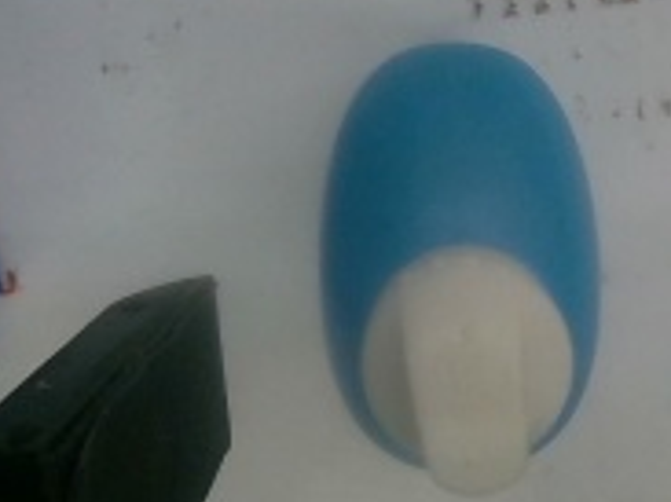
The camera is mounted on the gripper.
**What is the distance between the camera and the white cap near (471, 386)?
[A] 10in
[B] 4in**
B

**Assess if the surface at (42, 390) is at a larger distance from the camera than the surface at (152, 188).
[A] Yes
[B] No**
B

**Please compute the straight-line distance between the surface at (152, 141) and the white cap near (471, 386).
[A] 6in
[B] 9in**
B

**Tell me the distance from the viewpoint to the surface at (203, 221).
[A] 12in
[B] 6in**
A

**Estimate the distance from the camera to the surface at (485, 371).
[A] 4in
[B] 8in
[C] 3in
[D] 14in**
A

**So how far away from us is the surface at (152, 141) in this picture?
[A] 6in
[B] 53in
[C] 26in
[D] 12in**
D

